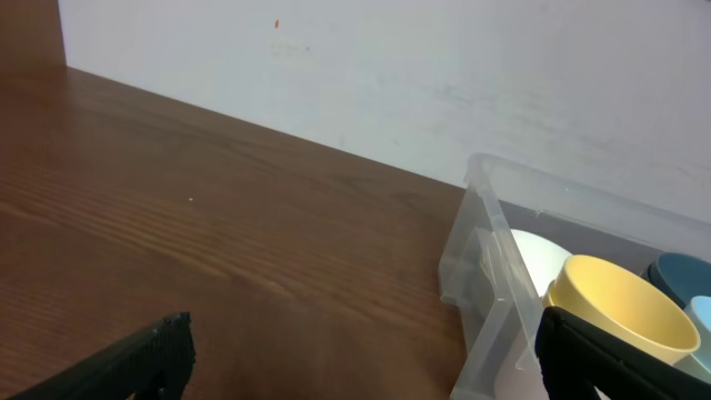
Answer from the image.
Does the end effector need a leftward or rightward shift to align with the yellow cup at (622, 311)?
Right.
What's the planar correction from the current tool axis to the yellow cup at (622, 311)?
Right by 0.169 metres / down by 0.091 metres.
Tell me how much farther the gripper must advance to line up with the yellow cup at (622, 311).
About 0.102 metres.
